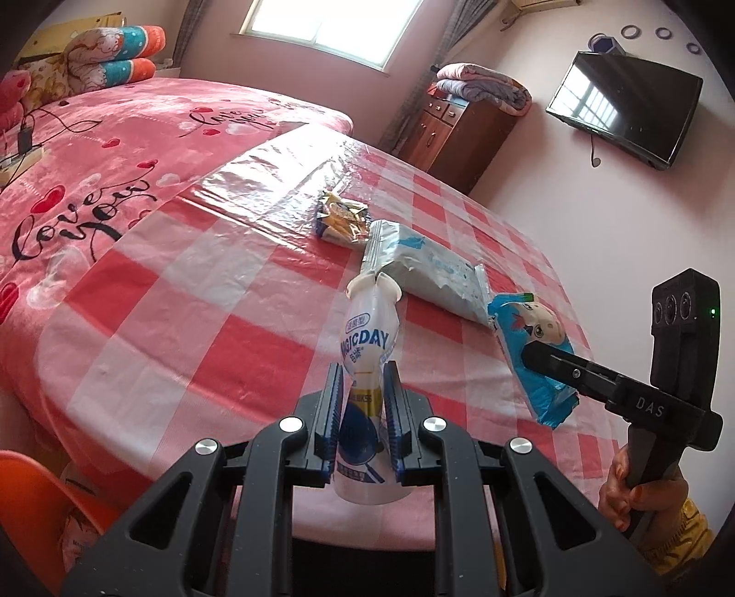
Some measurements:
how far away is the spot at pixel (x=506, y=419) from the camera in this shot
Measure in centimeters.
18.8 centimeters
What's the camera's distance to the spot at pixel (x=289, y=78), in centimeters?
185.0 centimeters
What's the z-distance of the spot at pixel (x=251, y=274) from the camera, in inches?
7.2 inches
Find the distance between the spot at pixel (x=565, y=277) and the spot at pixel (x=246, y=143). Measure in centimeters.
104.4 centimeters
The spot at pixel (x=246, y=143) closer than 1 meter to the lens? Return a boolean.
True
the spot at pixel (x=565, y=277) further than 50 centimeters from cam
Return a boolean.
True
